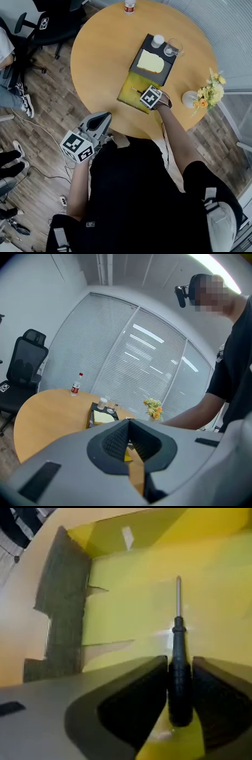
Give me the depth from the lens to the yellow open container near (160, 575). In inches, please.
approx. 5.6 in
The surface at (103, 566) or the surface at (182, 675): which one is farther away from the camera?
the surface at (103, 566)
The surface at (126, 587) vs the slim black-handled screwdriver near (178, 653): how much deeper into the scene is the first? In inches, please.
approx. 1.5 in
